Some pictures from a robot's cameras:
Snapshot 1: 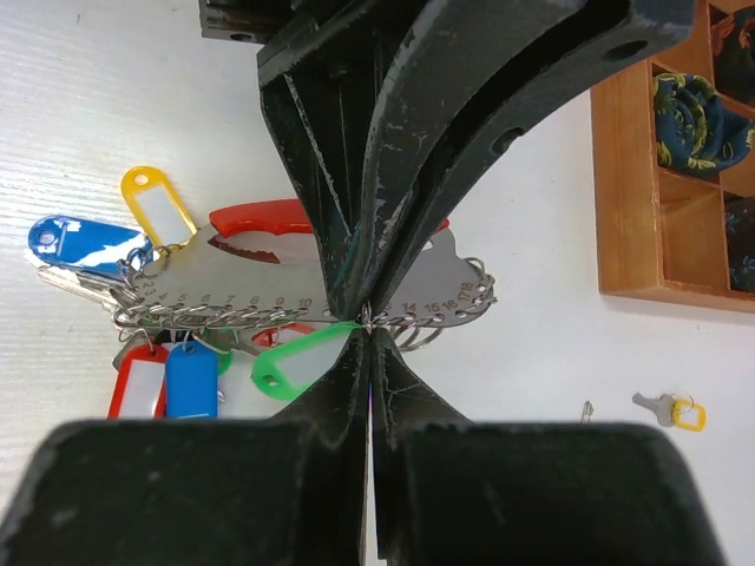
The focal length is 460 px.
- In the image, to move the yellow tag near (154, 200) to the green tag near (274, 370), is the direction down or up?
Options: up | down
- down
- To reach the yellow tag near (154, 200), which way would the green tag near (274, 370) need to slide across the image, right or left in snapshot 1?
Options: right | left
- left
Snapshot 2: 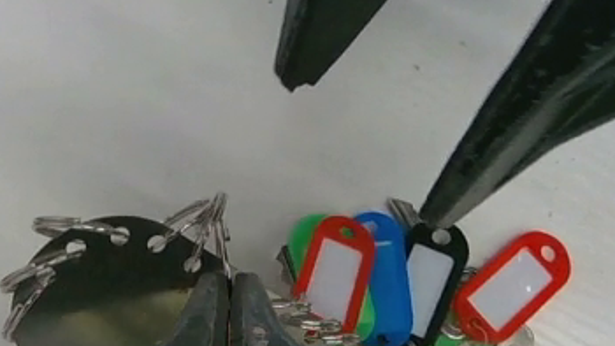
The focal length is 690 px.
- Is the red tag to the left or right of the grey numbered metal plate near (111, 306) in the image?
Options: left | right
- right
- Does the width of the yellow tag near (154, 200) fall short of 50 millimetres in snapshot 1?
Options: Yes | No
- Yes
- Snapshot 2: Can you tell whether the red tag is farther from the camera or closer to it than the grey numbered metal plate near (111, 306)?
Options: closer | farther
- farther
